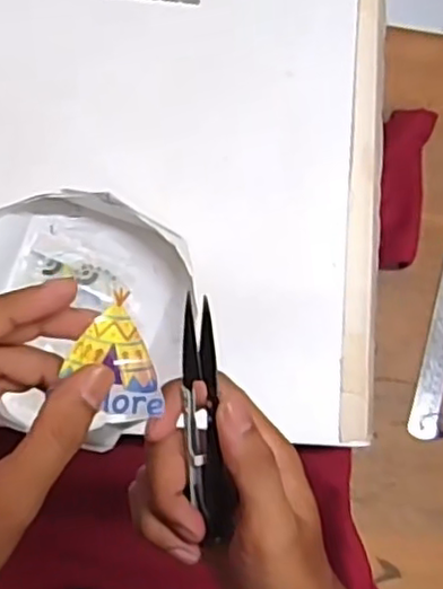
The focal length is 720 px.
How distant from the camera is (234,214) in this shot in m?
0.613

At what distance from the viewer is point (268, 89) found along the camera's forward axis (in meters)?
0.634

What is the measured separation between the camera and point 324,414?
1.923 feet

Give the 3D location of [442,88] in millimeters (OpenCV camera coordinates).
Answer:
(240, -224, 862)

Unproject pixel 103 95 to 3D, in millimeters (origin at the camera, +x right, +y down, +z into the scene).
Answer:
(-98, -162, 608)

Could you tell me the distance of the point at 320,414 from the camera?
0.587 m

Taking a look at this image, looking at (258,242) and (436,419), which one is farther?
(436,419)

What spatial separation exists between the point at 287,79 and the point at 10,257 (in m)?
0.276

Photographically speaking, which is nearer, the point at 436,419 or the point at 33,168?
the point at 33,168

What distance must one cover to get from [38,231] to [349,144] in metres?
0.266

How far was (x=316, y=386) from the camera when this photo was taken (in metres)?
0.593

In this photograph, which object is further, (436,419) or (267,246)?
(436,419)

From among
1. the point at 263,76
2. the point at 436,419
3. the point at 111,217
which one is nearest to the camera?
the point at 111,217

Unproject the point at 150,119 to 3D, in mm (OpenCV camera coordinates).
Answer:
(-60, -143, 613)

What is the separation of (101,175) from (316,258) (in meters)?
0.188

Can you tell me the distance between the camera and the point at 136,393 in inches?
11.54

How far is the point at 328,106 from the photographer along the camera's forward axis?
633 millimetres

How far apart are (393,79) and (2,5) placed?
450 millimetres

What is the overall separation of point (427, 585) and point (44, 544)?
39.4cm

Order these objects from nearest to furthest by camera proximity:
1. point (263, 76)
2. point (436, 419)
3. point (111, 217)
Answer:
point (111, 217), point (263, 76), point (436, 419)

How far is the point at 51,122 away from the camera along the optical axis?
595 mm

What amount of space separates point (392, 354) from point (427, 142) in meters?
0.235

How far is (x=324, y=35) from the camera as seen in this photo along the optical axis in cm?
64.5
